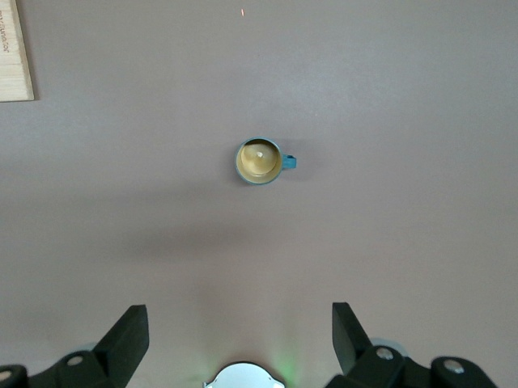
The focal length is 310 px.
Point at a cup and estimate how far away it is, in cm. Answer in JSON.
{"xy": [261, 161], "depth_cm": 61.9}
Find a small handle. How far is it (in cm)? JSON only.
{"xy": [288, 161], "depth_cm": 58.8}
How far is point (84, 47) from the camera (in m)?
0.588
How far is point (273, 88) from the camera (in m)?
0.594
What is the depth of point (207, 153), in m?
0.624
